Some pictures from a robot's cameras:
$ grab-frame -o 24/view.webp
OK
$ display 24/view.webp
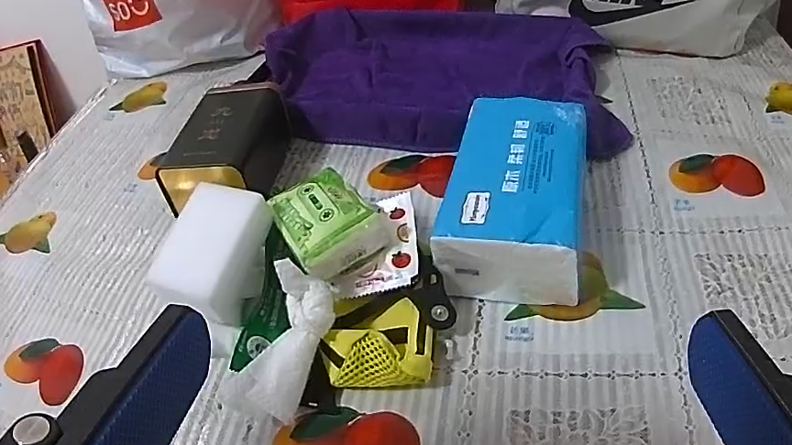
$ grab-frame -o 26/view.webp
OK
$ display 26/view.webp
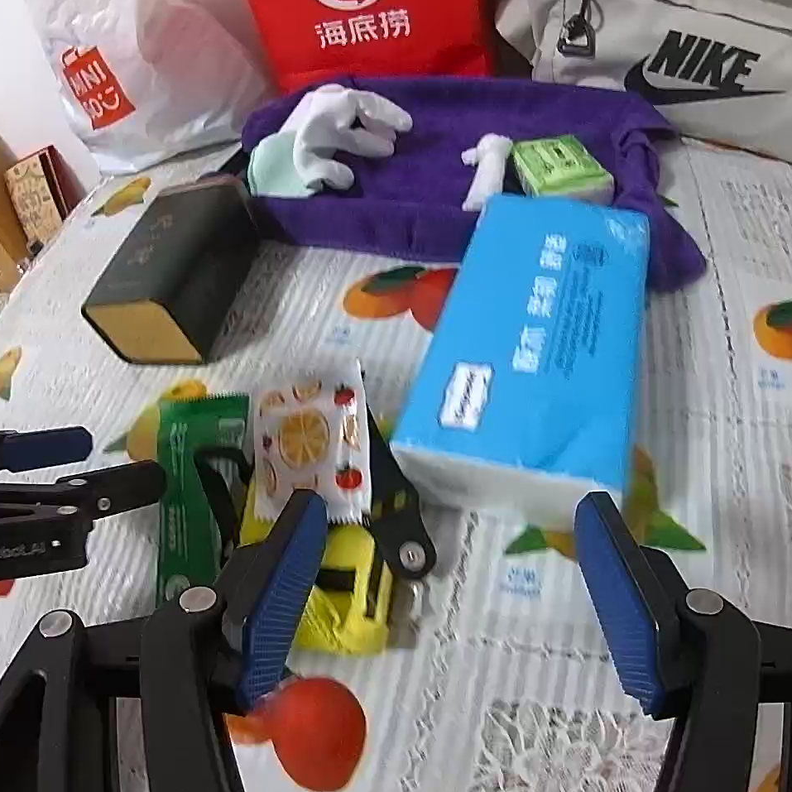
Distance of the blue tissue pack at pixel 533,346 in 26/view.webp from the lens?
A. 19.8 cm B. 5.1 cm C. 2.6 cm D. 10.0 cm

A

